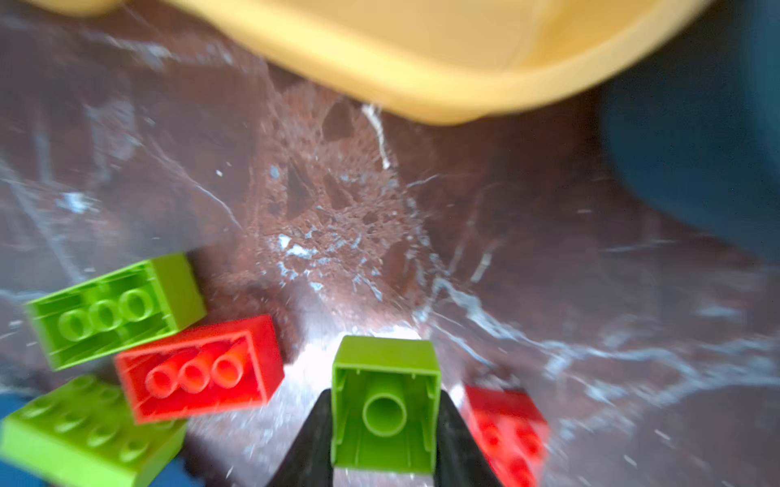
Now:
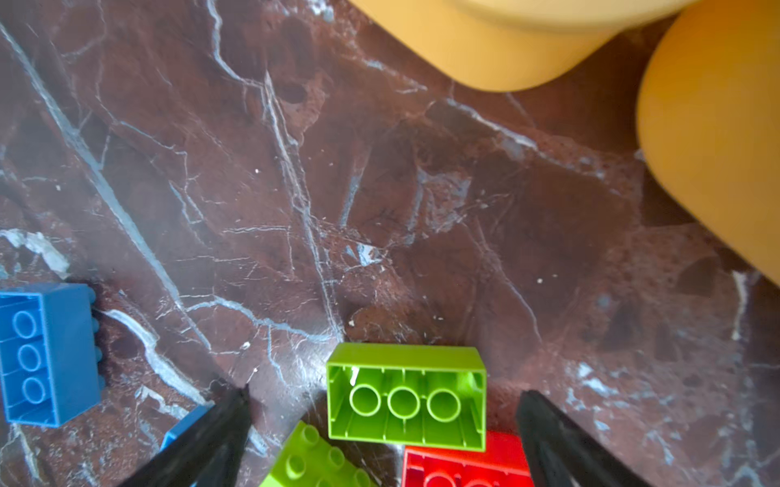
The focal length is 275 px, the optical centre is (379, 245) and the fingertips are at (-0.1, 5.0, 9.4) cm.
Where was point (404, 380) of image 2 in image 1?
[95, 297]
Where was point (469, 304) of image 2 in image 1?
[174, 215]
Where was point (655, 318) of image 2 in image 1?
[319, 172]
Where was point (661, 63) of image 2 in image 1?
out of view
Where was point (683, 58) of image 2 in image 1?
out of view
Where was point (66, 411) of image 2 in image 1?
out of view
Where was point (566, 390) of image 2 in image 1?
[278, 264]
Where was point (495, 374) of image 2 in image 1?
[217, 272]
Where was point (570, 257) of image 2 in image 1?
[234, 142]
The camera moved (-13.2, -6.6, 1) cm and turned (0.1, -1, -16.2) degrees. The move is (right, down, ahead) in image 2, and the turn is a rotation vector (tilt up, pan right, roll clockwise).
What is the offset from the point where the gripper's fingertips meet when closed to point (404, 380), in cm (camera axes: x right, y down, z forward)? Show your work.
Same point in image 1: (95, 297)
Lens distortion: small
With the camera's turn undone = (95, 297) rotated by (-0.1, 1, 16.2) degrees = (101, 217)
Parallax in x = 101 - 404 = -303 px
Pixels from centre = 101 - 379 = -278 px
Depth = (focal length * move right - pixels from centre * move ahead) / parallax = (275 * (-13.2) - (-278) * 1) / (-303) = (-3630 - (-278)) / (-303) = -3352 / (-303) = 11.1 cm
Right of the camera: about 1.0 cm
Down from the camera: about 5.1 cm
From the fingertips = (right, down, depth) - fingertips = (1.0, 5.1, 11.1) - (-0.1, 5.0, 9.4) = (1.1, 0.1, 1.7) cm
Between the fingers? maybe
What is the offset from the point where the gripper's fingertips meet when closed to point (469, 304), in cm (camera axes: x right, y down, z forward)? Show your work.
Same point in image 1: (174, 215)
Lens distortion: small
With the camera's turn undone = (174, 215) rotated by (-0.1, 1, 16.2) degrees = (198, 161)
Parallax in x = 198 - 469 = -271 px
Pixels from centre = 198 - 379 = -181 px
Depth = (focal length * move right - pixels from centre * move ahead) / parallax = (275 * (-13.2) - (-181) * 1) / (-271) = (-3630 - (-181)) / (-271) = -3449 / (-271) = 12.7 cm
Right of the camera = (x - centre x) * depth / focal length = (469 - 379) * 12.7 / 275 = 4.2 cm
Down from the camera = (y - centre y) * depth / focal length = (304 - 245) * 12.7 / 275 = 2.7 cm
From the fingertips = (right, down, depth) - fingertips = (4.2, 2.7, 12.7) - (-0.1, 5.0, 9.4) = (4.3, -2.3, 3.3) cm
Between the fingers? no
